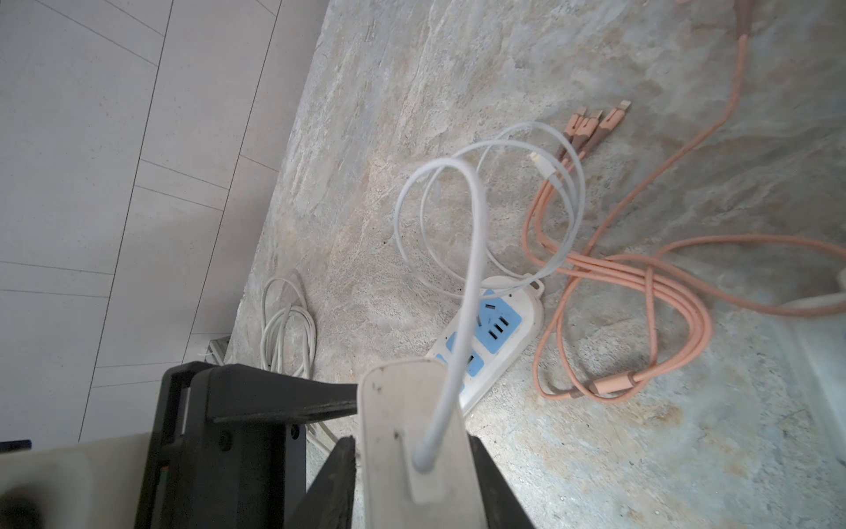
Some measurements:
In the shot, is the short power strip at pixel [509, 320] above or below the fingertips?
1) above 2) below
1) above

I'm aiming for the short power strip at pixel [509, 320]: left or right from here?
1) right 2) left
1) right

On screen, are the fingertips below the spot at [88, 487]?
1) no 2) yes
1) no

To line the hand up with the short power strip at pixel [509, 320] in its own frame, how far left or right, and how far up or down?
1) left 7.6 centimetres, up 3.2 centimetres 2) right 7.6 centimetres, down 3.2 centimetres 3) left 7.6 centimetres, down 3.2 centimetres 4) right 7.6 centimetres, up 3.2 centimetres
2) right 7.6 centimetres, down 3.2 centimetres

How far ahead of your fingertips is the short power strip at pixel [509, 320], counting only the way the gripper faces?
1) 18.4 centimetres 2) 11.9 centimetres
2) 11.9 centimetres

